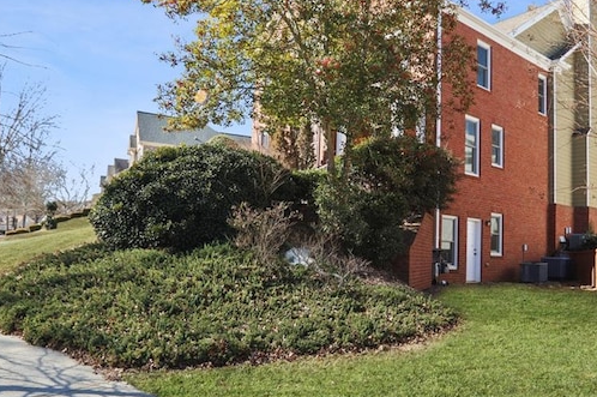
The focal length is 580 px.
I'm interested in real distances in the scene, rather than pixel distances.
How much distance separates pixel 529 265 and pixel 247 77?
10321 mm

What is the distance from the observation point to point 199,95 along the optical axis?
12.9m

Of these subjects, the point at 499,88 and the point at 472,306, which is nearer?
the point at 472,306

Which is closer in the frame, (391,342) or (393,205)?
(391,342)

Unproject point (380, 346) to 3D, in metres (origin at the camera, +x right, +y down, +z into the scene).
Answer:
(1.17, 2.09, 8.25)

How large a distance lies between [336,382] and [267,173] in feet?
23.1

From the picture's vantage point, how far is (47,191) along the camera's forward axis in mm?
43084

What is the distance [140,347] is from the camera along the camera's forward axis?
739 centimetres

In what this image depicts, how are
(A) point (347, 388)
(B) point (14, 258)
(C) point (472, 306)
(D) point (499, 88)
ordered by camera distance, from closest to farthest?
(A) point (347, 388), (C) point (472, 306), (B) point (14, 258), (D) point (499, 88)

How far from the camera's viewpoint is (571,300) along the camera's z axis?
482 inches

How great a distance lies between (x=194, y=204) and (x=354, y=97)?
3901 millimetres

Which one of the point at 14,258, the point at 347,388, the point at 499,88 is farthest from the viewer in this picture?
the point at 499,88

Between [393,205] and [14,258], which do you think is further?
[14,258]

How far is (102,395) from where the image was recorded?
19.9 ft

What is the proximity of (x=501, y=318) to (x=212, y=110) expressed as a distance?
741 cm

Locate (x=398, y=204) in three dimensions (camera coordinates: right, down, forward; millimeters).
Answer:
(2195, 131, 12671)

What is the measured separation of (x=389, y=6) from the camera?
39.6 ft

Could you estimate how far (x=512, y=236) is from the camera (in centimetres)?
1800

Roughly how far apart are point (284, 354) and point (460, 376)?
2.36 meters

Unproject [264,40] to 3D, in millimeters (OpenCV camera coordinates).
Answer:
(-736, -3423, 12576)

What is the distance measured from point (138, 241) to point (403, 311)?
5780 mm

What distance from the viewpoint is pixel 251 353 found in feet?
25.1

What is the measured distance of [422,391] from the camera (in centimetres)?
600
